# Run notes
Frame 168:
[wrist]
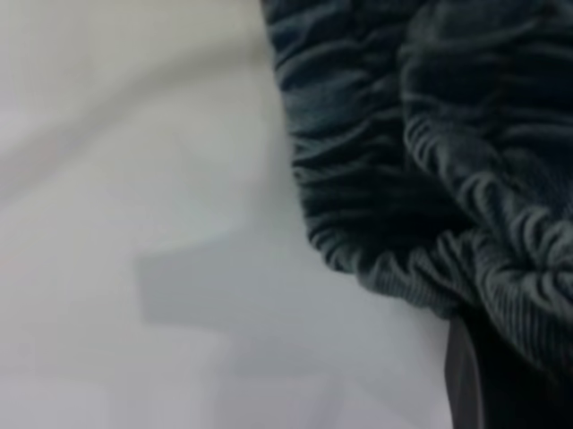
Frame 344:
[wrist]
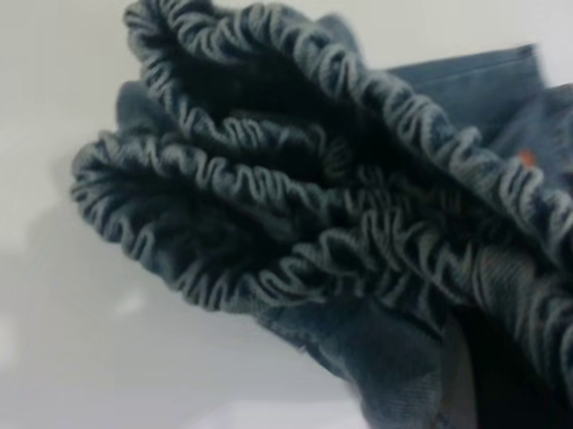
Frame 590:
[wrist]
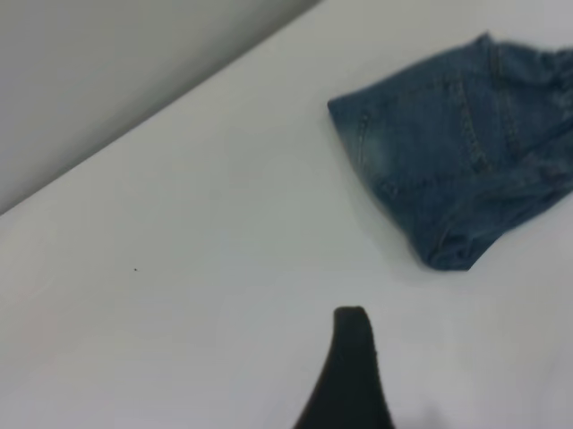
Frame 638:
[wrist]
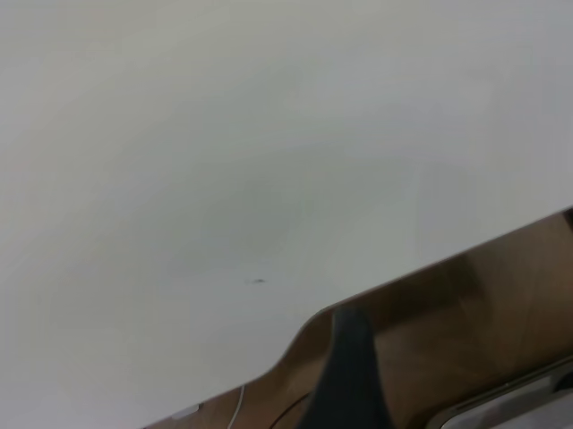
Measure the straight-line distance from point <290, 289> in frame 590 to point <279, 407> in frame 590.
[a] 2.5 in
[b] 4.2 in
[b]
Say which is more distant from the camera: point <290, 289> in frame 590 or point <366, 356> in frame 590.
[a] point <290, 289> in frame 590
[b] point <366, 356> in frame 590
[a]
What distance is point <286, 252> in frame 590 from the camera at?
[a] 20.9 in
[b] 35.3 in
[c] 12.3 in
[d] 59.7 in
[a]
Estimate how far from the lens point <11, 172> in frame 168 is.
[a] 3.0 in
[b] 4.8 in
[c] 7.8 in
[b]
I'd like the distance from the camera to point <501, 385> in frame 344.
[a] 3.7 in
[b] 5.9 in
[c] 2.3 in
[a]
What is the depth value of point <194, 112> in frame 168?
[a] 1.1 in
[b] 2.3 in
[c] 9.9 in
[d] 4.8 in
[d]
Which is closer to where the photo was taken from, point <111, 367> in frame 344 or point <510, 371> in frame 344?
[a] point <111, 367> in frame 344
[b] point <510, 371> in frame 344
[b]
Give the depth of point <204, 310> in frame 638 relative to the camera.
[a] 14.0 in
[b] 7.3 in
[a]
